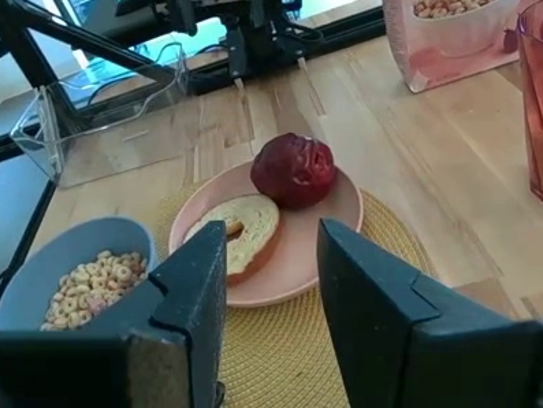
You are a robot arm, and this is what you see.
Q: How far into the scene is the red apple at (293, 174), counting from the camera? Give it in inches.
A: 16.8 in
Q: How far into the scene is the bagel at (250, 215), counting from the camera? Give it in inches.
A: 17.7 in
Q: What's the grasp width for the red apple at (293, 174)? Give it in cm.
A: 7.9 cm
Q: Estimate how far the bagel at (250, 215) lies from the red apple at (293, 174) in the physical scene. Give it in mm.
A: 62 mm
